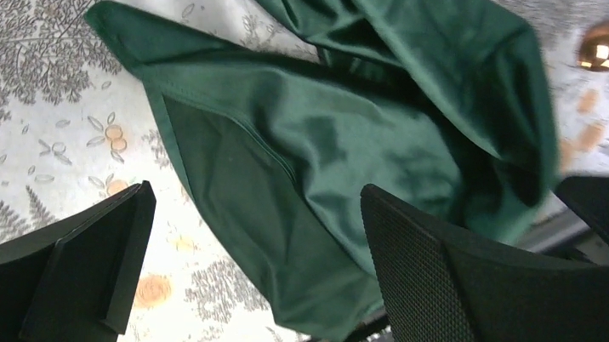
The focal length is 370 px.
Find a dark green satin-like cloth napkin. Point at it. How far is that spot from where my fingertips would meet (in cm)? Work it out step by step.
Where the fingertips would meet: at (254, 188), depth: about 14.9 cm
Dark green satin-like cloth napkin: at (415, 116), depth: about 23.4 cm
Forward = object depth - fingertip depth = 23.4 - 14.9 = 8.5 cm
Right of the fingertips: about 10.2 cm
Down from the fingertips: about -3.5 cm
Straight-line distance = sqrt(forward^2 + right^2 + down^2) = sqrt(8.5^2 + 10.2^2 + (-3.5)^2) = 13.7 cm
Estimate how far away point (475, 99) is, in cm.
22.8
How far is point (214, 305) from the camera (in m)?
0.276
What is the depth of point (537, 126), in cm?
22.5
